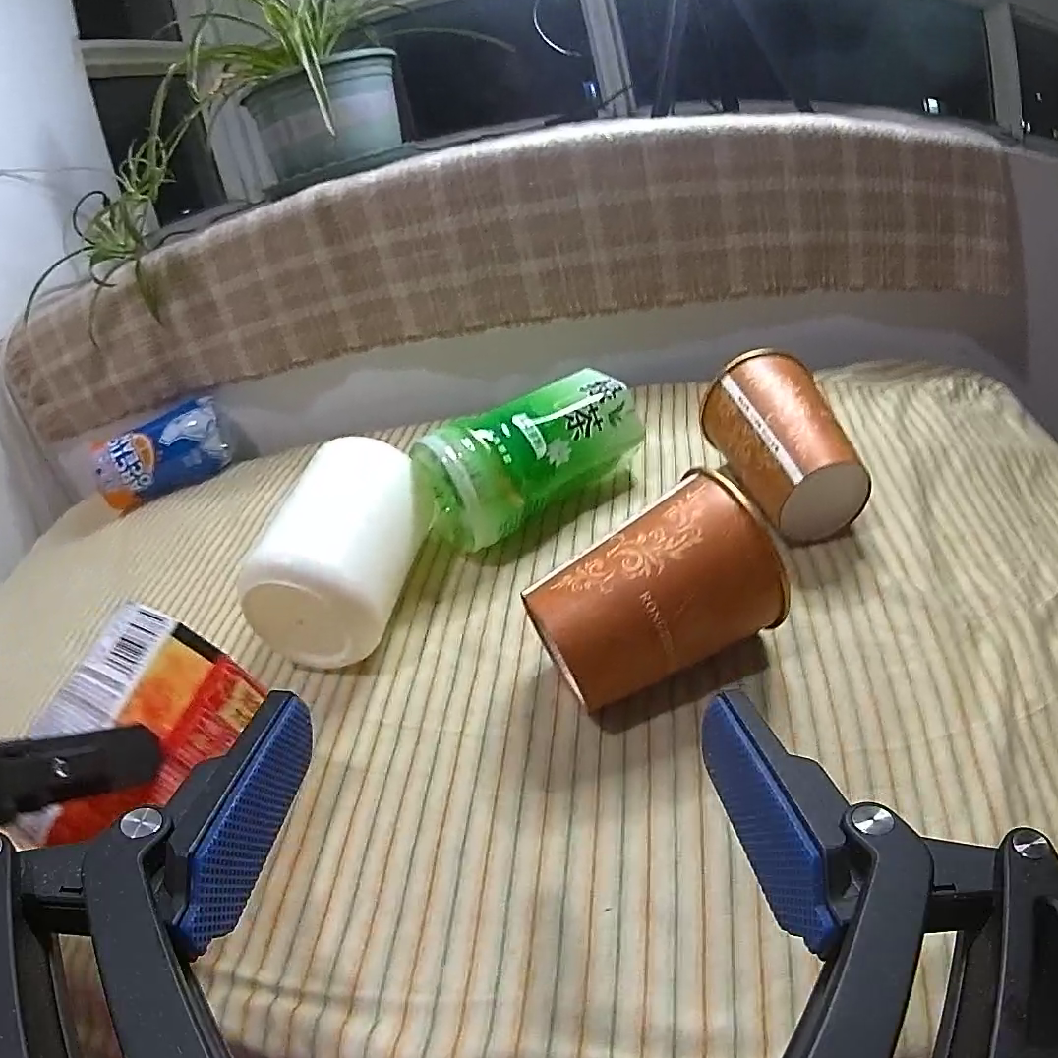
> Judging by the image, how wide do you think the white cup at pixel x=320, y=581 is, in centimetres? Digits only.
6.6
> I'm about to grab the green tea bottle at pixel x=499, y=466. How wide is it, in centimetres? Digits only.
5.6
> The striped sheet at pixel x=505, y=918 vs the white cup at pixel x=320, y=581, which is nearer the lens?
striped sheet
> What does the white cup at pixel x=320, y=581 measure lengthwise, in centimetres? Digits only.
11.2
